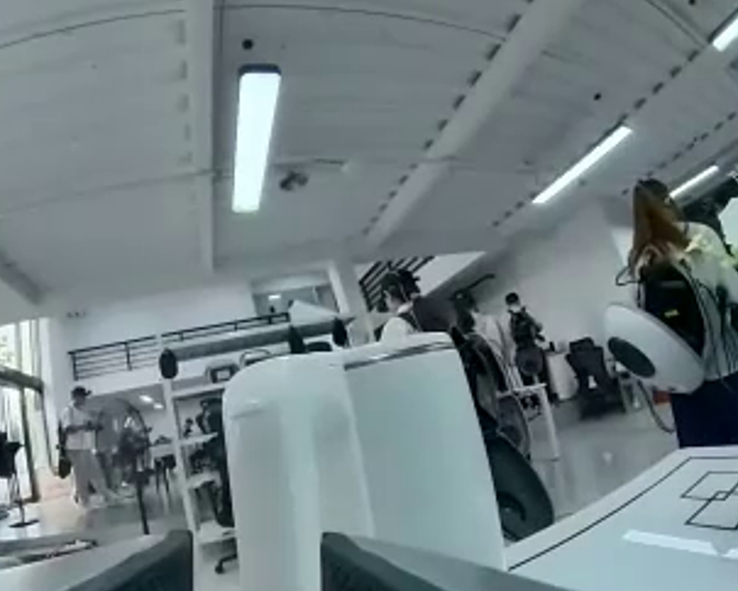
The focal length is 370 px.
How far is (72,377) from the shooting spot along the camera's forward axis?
336.6 centimetres

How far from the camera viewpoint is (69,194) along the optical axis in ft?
6.774

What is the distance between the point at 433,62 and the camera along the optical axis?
7.832 ft

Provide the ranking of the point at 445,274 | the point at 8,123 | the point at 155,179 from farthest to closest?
the point at 445,274 → the point at 155,179 → the point at 8,123

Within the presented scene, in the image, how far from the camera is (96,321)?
374.8 centimetres

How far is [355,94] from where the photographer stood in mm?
2445

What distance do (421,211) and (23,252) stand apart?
4045mm

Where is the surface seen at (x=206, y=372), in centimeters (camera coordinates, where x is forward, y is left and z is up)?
(309.5, 146.4, -69.4)

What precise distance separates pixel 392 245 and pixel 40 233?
3702mm

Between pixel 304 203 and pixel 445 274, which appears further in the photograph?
pixel 445 274

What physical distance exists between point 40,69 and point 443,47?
2.328 metres

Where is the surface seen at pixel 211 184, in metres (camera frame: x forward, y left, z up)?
(2.429, 1.061, 0.820)

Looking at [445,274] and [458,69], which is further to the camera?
[445,274]

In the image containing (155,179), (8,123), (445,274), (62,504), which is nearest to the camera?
(8,123)

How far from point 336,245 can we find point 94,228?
8.566 feet

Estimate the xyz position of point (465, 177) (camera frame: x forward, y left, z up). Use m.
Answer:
(3.837, -0.985, 1.178)

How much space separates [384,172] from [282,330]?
174.3 centimetres

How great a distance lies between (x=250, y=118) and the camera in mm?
1816

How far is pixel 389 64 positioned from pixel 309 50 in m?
0.557

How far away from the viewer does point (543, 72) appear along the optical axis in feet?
8.925

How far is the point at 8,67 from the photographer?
114.8cm

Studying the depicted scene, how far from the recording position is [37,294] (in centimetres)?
284.3

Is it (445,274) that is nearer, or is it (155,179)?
(155,179)
